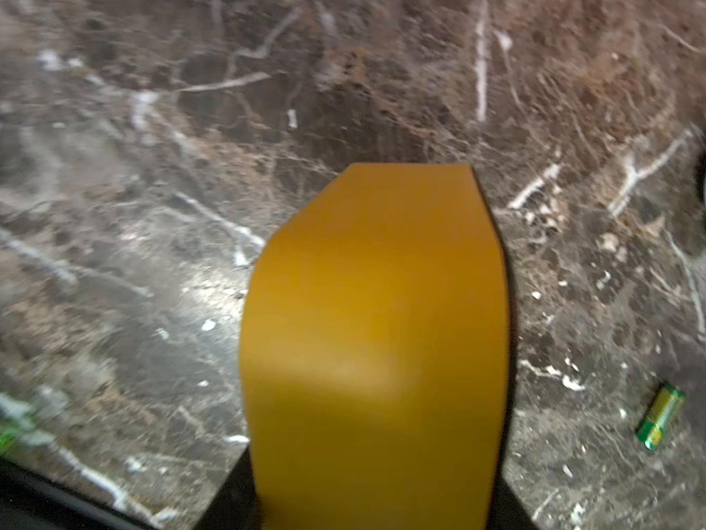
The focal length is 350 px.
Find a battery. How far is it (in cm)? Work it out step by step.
Pixel: (670, 399)
Opposite edges: (643, 443), (675, 388)
Size in pixels = sqrt((675 - 643)^2 + (443 - 388)^2) = 64 px
True size ≈ 4.7 cm
Depth = focal length * true size / size in pixels = 350 * 4.7 / 64 = 25.7 cm
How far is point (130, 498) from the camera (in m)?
0.23
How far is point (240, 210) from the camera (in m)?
0.20
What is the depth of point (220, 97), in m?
0.18
